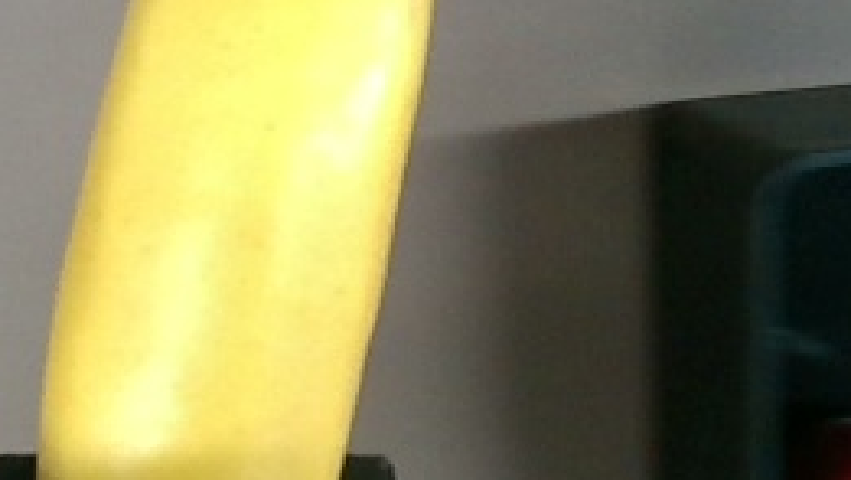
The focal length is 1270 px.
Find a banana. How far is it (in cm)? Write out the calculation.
Pixel: (223, 288)
Opposite edges: (60, 288), (370, 332)
Size in pixels = √((370 - 60)² + (332 - 288)²) = 313 px
Actual size ≈ 3.4 cm
Distance = focal length · actual size / size in pixels = 1270 · 3.4 / 313 = 13.8 cm
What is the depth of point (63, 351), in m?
0.136
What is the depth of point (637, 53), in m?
0.416
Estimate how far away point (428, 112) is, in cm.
41.5
